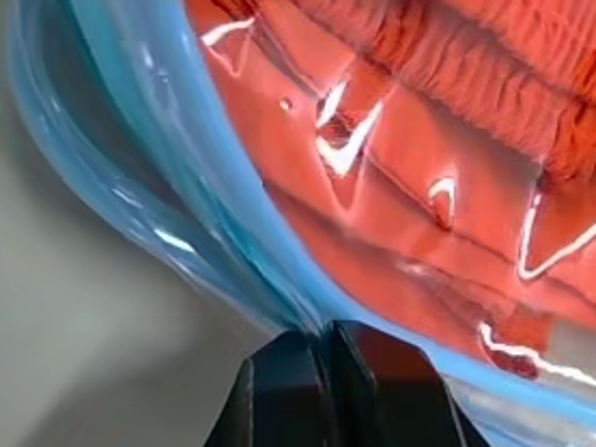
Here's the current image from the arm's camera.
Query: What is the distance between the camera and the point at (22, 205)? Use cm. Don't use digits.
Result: Eleven centimetres.
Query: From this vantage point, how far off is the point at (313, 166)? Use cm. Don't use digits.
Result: Ten centimetres.
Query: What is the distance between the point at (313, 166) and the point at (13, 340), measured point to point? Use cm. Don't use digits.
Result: Four centimetres.
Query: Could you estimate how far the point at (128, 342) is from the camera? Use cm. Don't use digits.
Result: Eleven centimetres.
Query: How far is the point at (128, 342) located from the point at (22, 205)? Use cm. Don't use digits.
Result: Two centimetres.
